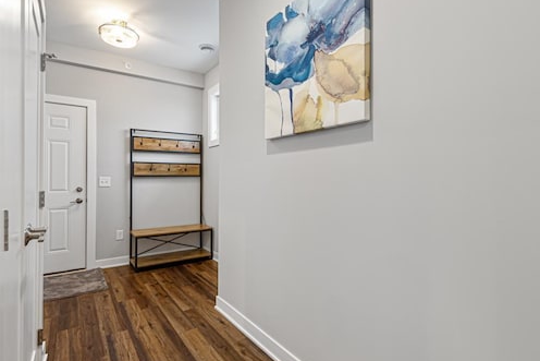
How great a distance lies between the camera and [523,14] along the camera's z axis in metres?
0.88

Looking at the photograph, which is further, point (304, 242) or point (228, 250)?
point (228, 250)

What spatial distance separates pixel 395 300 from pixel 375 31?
1.12m

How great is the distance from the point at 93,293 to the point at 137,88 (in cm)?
251

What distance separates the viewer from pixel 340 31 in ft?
4.47

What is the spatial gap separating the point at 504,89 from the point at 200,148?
3.71 metres

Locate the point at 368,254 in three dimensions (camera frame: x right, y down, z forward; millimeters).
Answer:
(430, 327, 1273)

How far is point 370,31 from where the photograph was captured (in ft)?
4.14

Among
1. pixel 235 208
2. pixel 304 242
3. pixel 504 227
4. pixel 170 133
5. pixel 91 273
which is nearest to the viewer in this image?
pixel 504 227

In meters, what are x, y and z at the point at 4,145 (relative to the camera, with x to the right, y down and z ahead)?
(-0.67, -0.09, 0.71)

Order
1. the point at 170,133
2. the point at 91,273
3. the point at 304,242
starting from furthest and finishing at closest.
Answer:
the point at 170,133 → the point at 91,273 → the point at 304,242

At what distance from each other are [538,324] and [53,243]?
4.01 meters

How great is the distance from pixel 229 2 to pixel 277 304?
2297mm

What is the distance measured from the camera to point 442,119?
1.05 metres

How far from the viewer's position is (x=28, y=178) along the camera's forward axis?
45.0 inches

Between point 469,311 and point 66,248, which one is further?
point 66,248

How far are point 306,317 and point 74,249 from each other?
3055mm

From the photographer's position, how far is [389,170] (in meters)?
1.20

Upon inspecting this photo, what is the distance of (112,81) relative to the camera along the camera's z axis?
3.57 metres

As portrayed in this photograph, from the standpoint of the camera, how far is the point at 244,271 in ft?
7.01

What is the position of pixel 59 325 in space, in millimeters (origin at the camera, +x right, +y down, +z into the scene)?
(-1588, 1091, 2090)

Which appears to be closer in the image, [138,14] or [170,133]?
[138,14]

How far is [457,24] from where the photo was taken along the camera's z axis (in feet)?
3.32
